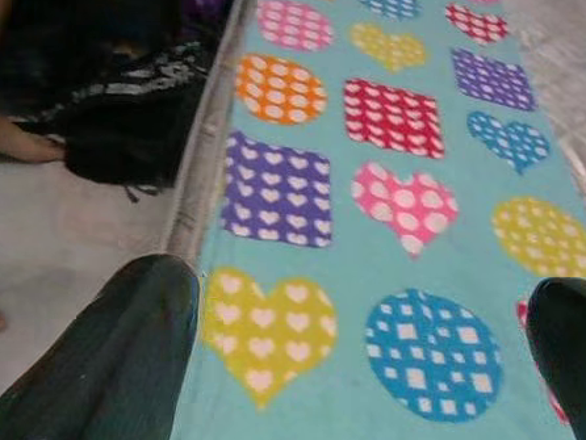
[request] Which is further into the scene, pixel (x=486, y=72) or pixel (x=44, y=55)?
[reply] pixel (x=44, y=55)
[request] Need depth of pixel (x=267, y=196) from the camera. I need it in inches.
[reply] 21.7
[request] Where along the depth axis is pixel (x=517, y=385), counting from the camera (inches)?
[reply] 17.7
